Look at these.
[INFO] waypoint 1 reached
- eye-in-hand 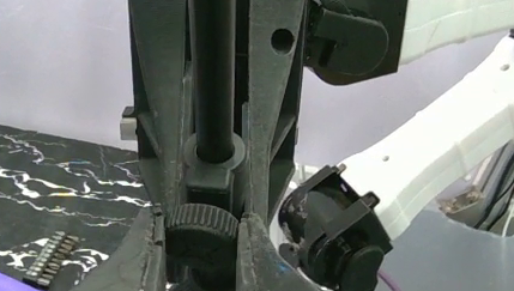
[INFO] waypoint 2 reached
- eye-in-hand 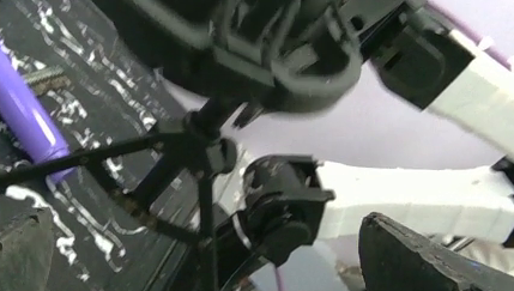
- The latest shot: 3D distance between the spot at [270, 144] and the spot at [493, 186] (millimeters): 350
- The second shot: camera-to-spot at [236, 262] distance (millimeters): 504
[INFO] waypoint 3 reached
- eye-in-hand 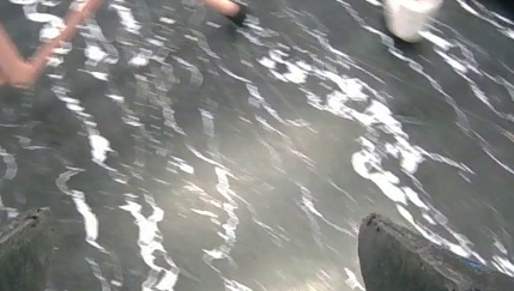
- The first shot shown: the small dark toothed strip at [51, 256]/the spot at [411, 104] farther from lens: spot at [411, 104]
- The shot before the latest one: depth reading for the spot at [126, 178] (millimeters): 525
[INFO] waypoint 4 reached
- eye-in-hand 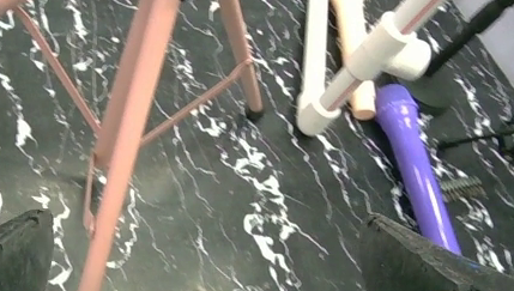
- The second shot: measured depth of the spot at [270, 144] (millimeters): 799
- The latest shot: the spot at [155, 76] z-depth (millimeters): 271
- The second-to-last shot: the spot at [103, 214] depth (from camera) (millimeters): 425
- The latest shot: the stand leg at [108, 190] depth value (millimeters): 290
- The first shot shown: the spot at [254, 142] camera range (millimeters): 167
